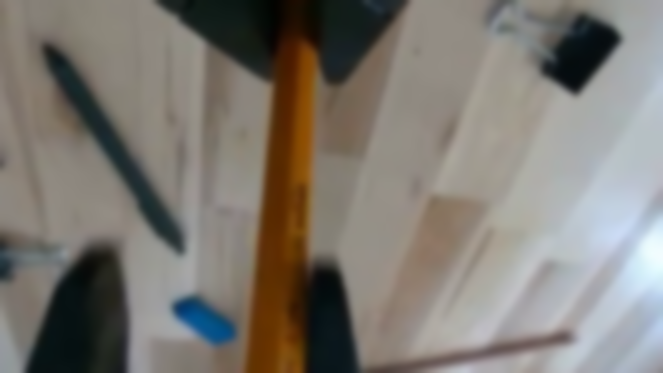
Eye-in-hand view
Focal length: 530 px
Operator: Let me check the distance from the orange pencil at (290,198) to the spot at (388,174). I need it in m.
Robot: That's roughly 0.227 m.
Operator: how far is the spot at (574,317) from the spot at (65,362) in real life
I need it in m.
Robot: It's about 0.398 m.
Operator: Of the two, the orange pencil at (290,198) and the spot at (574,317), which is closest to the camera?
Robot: The orange pencil at (290,198), by the look of it.
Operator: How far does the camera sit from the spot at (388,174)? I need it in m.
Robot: The camera is 0.300 m from the spot at (388,174).
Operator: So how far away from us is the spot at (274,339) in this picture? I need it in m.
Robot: About 0.070 m.
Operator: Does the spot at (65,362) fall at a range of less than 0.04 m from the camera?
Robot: no
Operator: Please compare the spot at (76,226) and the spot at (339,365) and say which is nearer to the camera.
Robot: The spot at (339,365) is in front.
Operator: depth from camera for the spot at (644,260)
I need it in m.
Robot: Estimated at 0.357 m.
